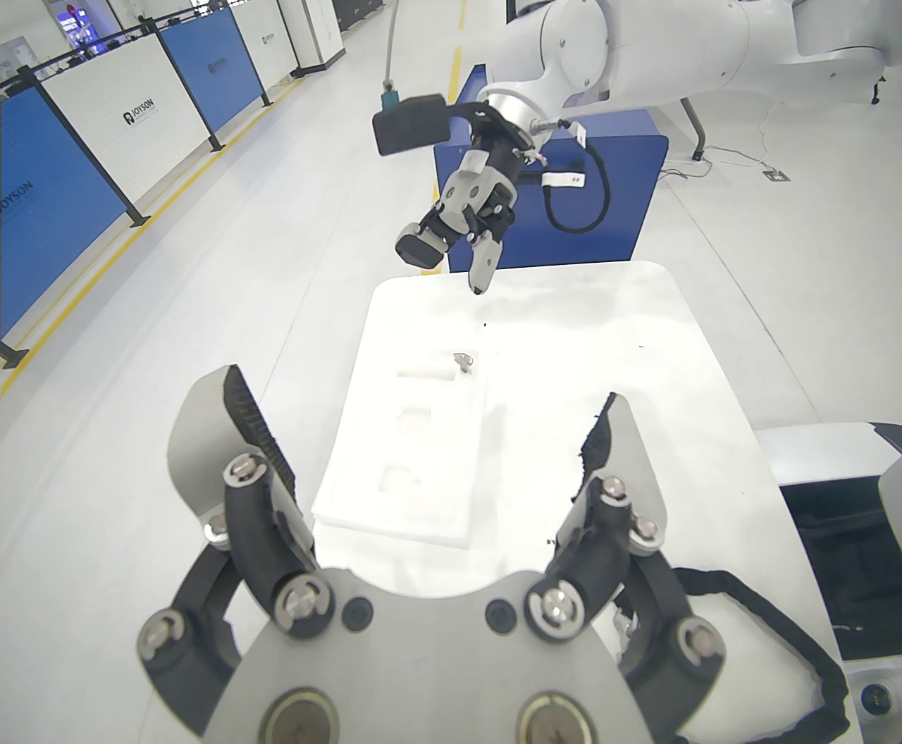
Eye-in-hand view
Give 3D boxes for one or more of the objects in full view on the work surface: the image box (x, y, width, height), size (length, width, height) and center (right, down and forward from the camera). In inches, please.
white foam tray: [312, 348, 177, 199], [11.5, 7.8, 1.5], [-2.3, 3.4, 19.2] in

